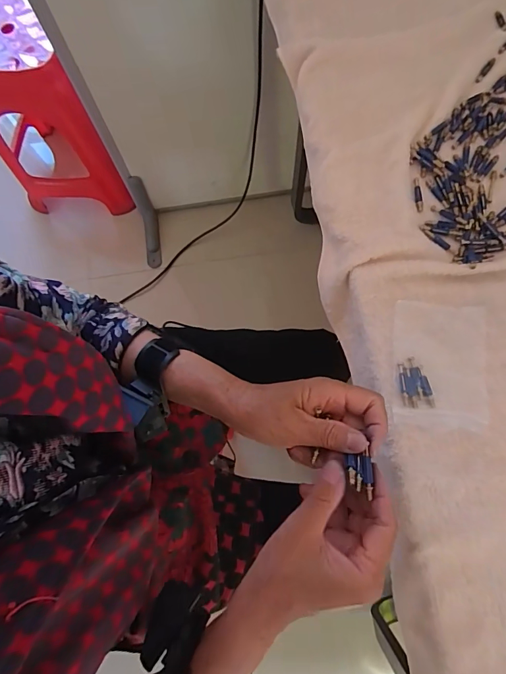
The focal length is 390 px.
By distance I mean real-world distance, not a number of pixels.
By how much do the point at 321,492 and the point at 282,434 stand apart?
0.048 meters

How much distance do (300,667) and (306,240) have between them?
1.198 metres

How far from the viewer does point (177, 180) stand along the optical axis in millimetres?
1238

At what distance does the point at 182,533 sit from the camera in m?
0.453

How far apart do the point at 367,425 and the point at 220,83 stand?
3.366 feet

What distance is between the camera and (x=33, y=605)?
0.198 metres

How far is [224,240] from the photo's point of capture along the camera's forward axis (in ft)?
4.209

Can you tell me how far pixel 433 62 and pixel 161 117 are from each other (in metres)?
0.819

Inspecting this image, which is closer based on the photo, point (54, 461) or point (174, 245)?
point (54, 461)

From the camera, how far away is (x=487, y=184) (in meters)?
0.422

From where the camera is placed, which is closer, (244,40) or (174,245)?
(244,40)

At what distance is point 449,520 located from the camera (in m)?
0.326

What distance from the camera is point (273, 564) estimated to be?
0.870 ft

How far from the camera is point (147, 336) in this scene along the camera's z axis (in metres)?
0.379

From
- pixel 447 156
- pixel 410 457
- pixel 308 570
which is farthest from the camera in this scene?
pixel 447 156

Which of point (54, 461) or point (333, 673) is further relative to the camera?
point (333, 673)

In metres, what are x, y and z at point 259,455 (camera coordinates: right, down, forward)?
(0.017, 0.319, 1.062)

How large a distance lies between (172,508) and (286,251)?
0.989 metres

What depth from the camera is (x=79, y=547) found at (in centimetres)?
22.9

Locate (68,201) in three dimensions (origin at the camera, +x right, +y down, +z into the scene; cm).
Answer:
(-62.5, -46.0, 132.9)

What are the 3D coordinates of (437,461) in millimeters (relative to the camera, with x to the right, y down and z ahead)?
(160, 108, 341)

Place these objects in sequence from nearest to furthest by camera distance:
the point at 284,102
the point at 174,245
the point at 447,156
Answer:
the point at 447,156 → the point at 284,102 → the point at 174,245

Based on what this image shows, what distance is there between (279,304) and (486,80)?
3.017ft
